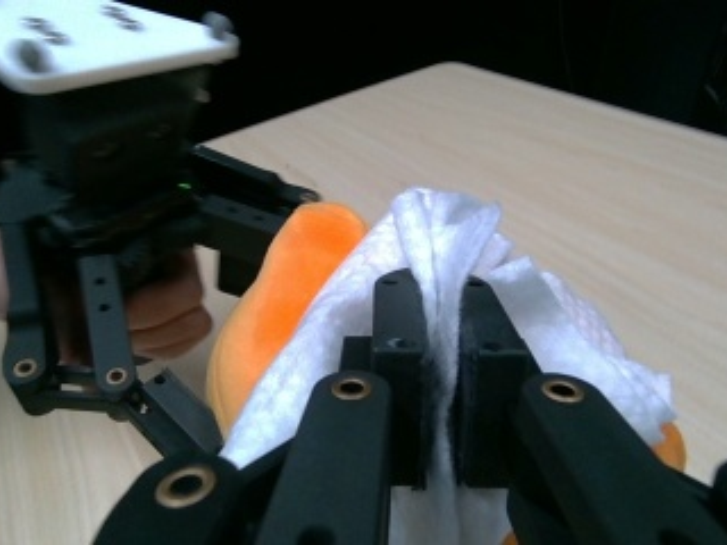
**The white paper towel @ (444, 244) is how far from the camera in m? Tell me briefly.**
It's 0.101 m away.

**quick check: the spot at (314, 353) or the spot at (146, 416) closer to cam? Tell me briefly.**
Looks like the spot at (314, 353).

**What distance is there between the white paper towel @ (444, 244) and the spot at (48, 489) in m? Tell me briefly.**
Looks like 0.239 m.

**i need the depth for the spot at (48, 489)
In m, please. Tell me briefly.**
Approximately 0.236 m.

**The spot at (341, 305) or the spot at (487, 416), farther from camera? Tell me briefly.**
The spot at (341, 305), it's more distant.

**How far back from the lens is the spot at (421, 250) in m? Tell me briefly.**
It's about 0.099 m away.

